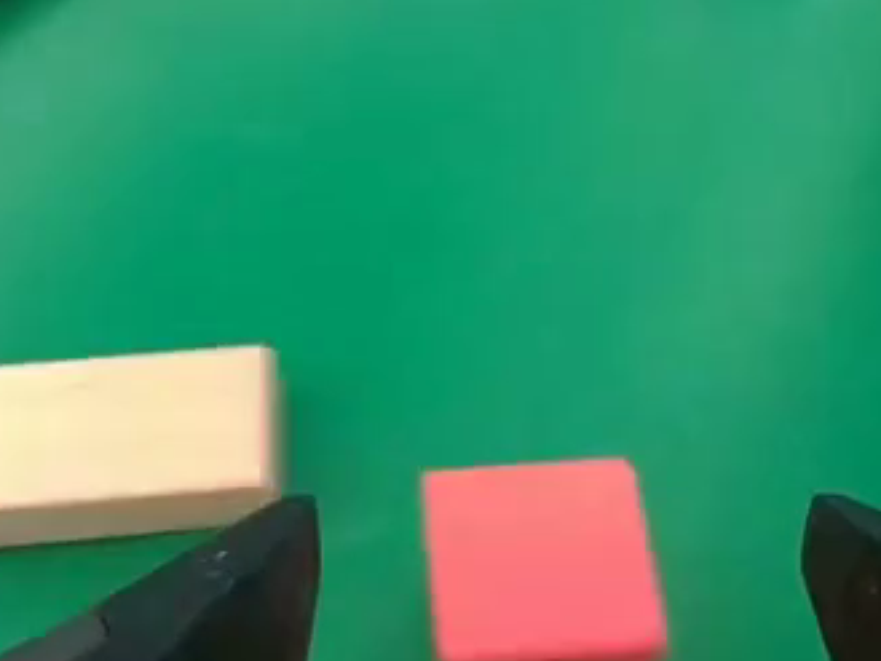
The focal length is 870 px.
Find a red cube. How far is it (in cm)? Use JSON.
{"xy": [547, 603], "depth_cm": 11.7}
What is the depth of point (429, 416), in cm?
16.7
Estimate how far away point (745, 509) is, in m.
0.16
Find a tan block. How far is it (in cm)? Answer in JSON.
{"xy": [108, 445], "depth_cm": 14.5}
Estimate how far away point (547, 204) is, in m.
0.20
